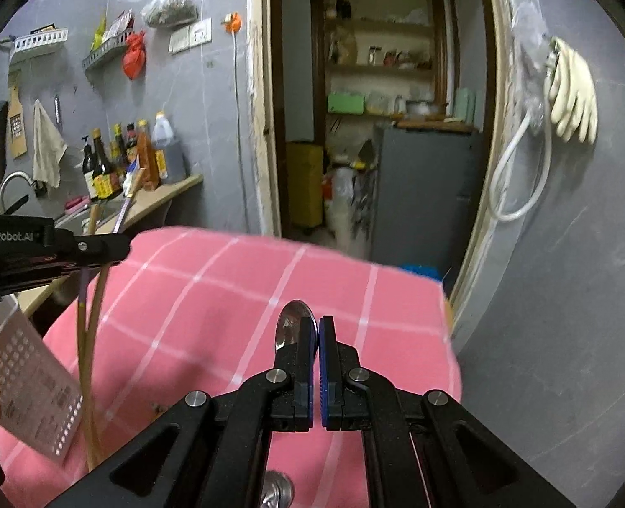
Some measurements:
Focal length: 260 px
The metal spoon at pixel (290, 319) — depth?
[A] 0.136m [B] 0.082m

[A] 0.136m

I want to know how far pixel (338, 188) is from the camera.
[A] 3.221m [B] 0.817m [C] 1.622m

[C] 1.622m

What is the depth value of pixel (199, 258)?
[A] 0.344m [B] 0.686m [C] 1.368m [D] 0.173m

[A] 0.344m

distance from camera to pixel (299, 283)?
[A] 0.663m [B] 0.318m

[B] 0.318m

